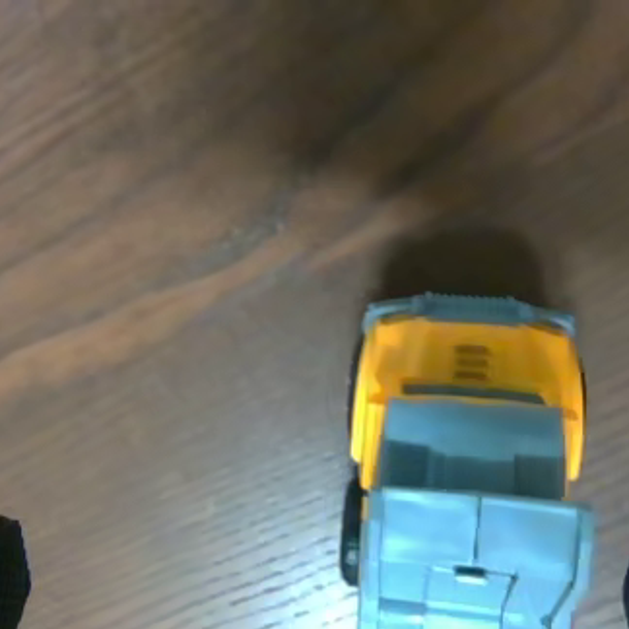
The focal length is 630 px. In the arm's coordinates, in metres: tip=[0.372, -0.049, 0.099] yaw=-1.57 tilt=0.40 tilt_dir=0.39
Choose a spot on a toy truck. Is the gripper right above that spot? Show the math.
Toy truck: pixel (466, 542)
Spot straight below the gripper: (354, 478)
Gap right in the picture ≈ 0.025 m
Gap up in the picture ≈ -0.006 m
Picture right, in the arm's axes = (cos(yaw), sin(yaw)) = (cos(-1.57), sin(-1.57)) = (0.001, -1.000)
Picture up, in the arm's axes = (-sin(yaw), cos(yaw)) = (1.000, 0.001)
Move = gap right × picture right + gap up × picture up = 0.025 × (0.001, -1.000) + (-0.006) × (1.000, 0.001) = (-0.006, -0.025) m
Goal = tip + move = (0.372, -0.049) + (-0.006, -0.025) = (0.366, -0.074) m
Length of the move = √((-0.006)² + (-0.025)²) = 0.026 m
Lined up (within 0.02 m)? 0.026 ≥ 0.02, so no
